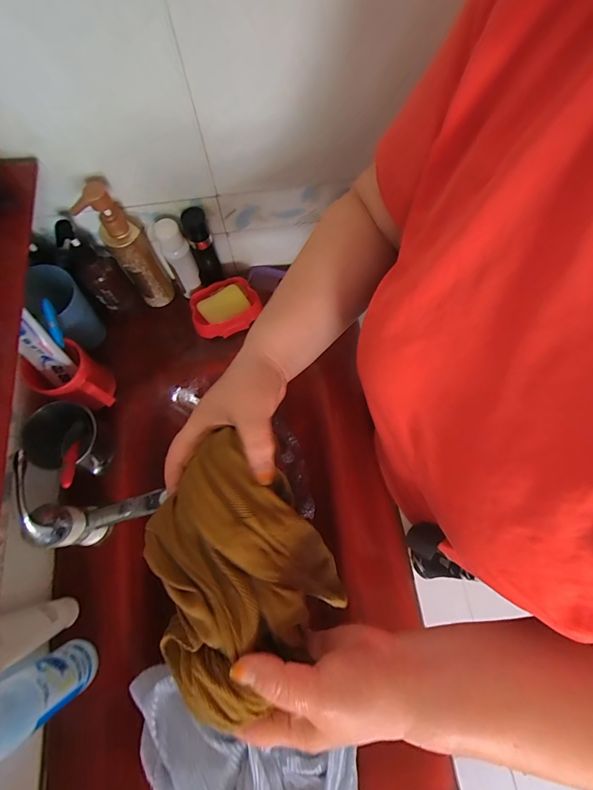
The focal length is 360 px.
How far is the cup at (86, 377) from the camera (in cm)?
54.0
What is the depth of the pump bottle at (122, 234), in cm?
54.9
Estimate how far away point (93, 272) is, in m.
0.529
